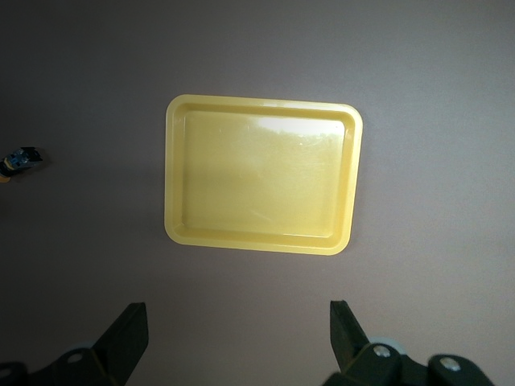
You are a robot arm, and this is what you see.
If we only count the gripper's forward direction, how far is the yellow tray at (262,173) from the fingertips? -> About 411 mm.
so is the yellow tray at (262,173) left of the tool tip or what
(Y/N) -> N
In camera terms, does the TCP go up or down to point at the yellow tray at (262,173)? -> Needs to go up.
